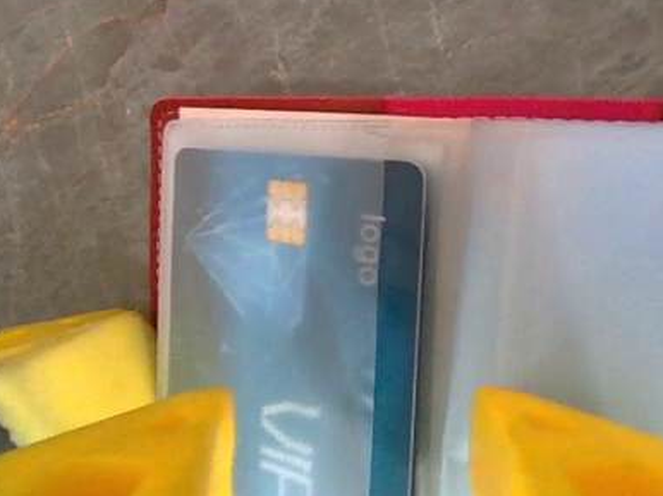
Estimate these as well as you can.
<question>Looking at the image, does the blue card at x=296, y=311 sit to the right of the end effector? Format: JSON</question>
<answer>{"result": false}</answer>
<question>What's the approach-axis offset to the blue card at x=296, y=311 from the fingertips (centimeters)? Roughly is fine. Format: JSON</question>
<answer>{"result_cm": 2}</answer>
